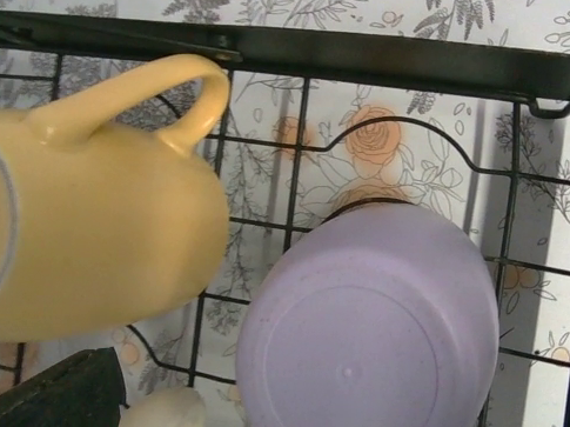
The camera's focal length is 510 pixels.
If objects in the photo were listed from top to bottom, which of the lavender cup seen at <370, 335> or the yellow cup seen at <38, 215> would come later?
the lavender cup
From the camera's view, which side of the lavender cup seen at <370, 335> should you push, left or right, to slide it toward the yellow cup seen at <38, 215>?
right
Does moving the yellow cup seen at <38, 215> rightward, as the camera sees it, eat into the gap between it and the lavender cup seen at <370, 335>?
yes
